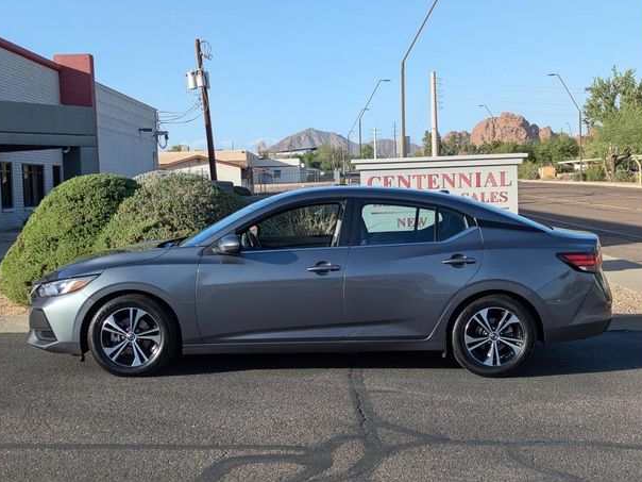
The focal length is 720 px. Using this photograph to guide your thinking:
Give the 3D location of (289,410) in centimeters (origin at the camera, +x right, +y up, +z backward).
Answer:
(-23, -123, -522)

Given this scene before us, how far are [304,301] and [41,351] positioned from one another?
9.47 ft

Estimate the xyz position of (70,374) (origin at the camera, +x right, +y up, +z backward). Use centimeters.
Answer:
(-217, -115, -618)

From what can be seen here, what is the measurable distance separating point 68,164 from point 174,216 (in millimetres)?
10761

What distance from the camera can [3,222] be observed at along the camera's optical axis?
2348cm

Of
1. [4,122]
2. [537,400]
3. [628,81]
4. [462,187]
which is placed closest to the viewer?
[537,400]

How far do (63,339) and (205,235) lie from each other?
1.46 m

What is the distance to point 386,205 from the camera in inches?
250

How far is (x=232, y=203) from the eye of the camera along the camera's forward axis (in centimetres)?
1002

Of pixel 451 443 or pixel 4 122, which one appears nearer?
pixel 451 443

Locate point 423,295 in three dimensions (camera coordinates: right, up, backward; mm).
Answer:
(847, -448, -5928)

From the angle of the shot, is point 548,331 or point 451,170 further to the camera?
point 451,170

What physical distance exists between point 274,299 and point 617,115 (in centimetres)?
6362

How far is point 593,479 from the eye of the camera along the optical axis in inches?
159

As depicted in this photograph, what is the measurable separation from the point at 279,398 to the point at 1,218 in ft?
67.6

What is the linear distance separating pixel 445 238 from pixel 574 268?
1.10 metres

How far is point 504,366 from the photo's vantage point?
19.6 feet

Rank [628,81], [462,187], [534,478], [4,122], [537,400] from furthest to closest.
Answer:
[628,81] > [4,122] > [462,187] > [537,400] > [534,478]

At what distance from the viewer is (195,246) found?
607 centimetres

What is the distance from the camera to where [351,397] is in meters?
5.52

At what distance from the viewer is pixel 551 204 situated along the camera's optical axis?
115 ft

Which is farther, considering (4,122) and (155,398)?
(4,122)

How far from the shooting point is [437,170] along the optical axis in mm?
12062
